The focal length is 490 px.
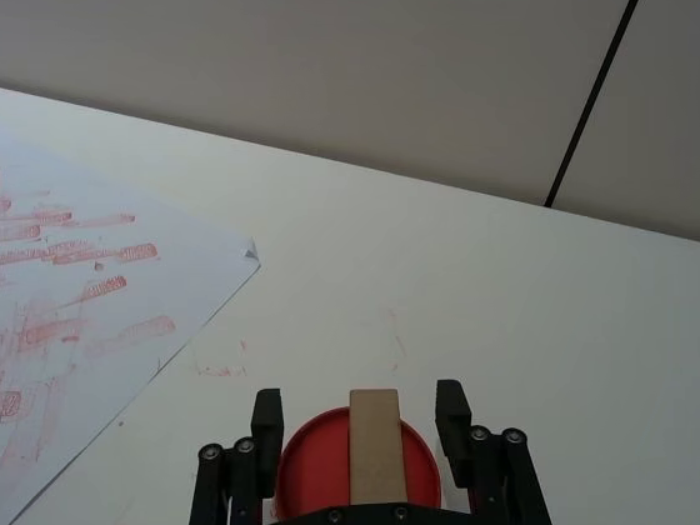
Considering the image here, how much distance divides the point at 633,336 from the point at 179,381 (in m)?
0.24

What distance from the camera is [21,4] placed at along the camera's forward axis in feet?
1.25

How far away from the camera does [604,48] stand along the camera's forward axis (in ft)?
0.95

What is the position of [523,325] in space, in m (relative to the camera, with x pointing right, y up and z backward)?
(0.096, -0.035, -0.270)

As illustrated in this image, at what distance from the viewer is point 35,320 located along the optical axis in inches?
9.90

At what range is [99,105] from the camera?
16.55 inches

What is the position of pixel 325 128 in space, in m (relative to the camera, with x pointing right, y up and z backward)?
(-0.018, 0.101, -0.372)

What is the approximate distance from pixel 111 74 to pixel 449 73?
0.883 feet

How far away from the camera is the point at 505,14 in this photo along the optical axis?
293 millimetres

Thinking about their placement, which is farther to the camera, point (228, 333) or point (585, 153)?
point (585, 153)

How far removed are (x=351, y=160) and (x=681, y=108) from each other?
217 mm

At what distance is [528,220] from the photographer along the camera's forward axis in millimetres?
333

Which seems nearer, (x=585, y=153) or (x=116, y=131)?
(x=585, y=153)

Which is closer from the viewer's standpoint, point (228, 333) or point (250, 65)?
point (228, 333)

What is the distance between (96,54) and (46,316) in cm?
24.1

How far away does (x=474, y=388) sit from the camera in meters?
0.24

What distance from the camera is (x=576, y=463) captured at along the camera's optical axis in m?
0.22

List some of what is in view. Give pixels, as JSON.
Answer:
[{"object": "wooden stamp", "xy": [374, 444]}]
